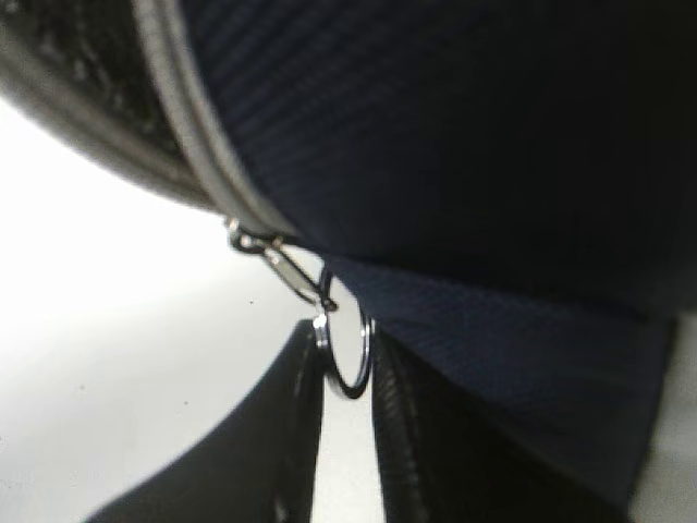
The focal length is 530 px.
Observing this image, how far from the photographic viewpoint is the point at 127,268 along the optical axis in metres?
0.220

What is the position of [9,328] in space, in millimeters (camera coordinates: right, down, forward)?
(-141, 36, 222)

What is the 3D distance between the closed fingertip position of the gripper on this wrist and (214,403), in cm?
7.7

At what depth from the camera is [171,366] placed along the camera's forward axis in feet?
0.621

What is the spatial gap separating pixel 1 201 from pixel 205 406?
6.82 inches

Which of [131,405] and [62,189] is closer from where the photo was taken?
[131,405]

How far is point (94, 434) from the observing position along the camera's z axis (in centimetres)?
18.4

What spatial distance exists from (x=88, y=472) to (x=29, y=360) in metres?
0.059

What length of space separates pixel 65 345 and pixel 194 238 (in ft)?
0.207

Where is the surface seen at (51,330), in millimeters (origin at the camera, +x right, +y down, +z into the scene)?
(-119, 35, 214)

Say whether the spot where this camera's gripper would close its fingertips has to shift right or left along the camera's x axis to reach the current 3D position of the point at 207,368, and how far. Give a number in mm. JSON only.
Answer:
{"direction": "left", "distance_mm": 48}

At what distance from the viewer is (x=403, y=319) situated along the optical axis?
10.1cm

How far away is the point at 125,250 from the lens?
0.743 ft

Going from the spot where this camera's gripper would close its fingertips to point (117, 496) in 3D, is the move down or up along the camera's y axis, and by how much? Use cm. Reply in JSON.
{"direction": "down", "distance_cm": 5.5}

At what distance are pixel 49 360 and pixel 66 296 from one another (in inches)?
1.07

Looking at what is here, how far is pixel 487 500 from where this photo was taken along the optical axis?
5.8cm

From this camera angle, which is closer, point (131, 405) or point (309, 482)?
point (309, 482)

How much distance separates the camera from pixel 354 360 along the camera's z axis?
17.3cm

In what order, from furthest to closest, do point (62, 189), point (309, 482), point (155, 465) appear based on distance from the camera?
point (62, 189), point (155, 465), point (309, 482)

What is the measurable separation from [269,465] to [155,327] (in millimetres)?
148

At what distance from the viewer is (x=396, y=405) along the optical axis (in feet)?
0.278

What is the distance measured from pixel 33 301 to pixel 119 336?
52mm

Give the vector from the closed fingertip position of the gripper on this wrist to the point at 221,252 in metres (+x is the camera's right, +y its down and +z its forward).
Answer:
(-0.050, -0.021, 0.090)

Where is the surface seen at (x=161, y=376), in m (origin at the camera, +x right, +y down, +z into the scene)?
(-0.066, 0.047, 0.188)

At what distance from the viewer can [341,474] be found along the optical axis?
15.4cm

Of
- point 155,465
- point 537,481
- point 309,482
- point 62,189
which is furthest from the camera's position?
point 62,189

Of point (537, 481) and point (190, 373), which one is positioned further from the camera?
point (190, 373)
